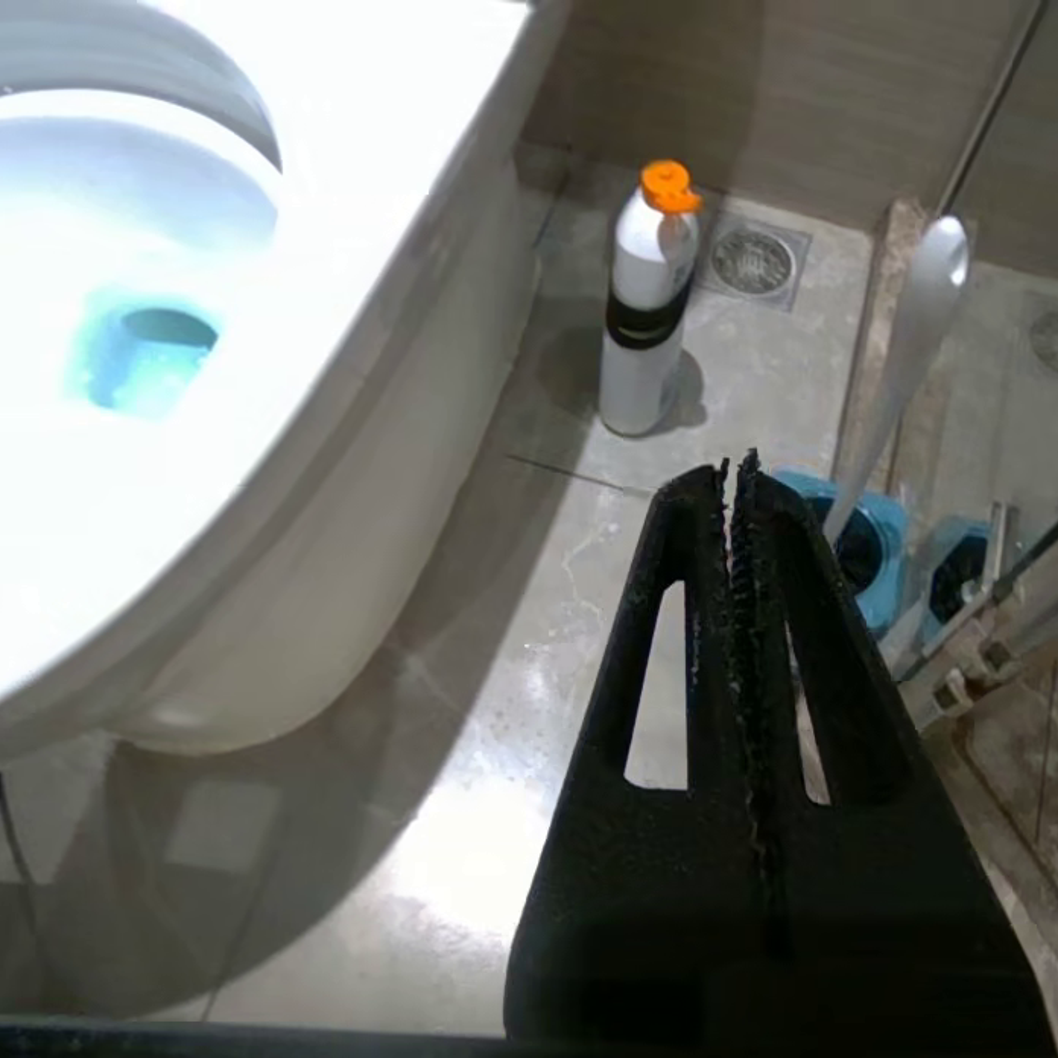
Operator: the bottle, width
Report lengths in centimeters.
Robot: 5.6 centimeters
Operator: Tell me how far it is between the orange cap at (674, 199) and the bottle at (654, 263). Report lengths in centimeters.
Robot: 5.1 centimeters
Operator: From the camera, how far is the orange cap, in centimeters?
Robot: 63.8 centimeters
